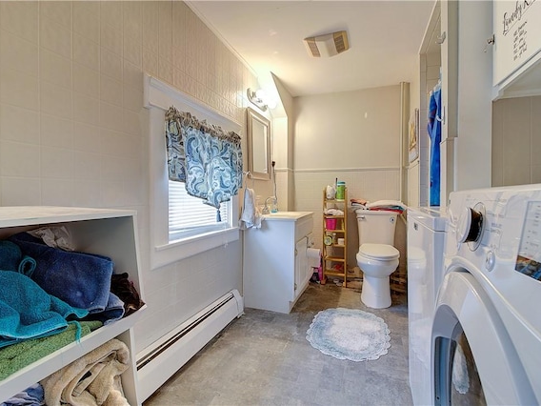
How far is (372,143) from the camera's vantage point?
315 cm

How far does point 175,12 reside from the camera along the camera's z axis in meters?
1.59

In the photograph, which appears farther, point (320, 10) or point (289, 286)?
point (289, 286)

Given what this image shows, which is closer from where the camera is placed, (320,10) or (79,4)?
(79,4)

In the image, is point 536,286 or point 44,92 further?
point 44,92

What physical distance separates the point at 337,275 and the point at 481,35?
2479 mm

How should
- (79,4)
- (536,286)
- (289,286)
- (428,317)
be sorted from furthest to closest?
(289,286), (79,4), (428,317), (536,286)

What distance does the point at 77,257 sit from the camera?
2.28ft

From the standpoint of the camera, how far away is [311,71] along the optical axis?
2.70 meters

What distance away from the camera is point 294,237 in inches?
89.0

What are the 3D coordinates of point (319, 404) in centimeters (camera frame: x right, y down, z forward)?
(25, 101, 128)

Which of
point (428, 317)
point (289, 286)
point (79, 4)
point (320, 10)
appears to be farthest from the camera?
point (289, 286)

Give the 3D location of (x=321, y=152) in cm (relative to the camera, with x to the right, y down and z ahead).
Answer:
(67, -67, 336)

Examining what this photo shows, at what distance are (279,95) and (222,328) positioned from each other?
244 centimetres

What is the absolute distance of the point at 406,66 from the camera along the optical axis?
2.59 metres

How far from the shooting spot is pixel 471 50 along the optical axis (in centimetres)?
113

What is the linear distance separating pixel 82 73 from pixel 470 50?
168cm

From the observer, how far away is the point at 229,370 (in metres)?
1.52

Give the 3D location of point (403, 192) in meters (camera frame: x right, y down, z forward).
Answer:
(1.59, -0.12, 3.06)

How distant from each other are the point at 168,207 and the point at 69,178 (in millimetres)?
570

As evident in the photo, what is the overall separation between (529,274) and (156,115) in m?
1.59

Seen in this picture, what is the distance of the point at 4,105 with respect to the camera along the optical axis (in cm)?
83

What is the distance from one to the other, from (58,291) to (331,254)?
2.94 m
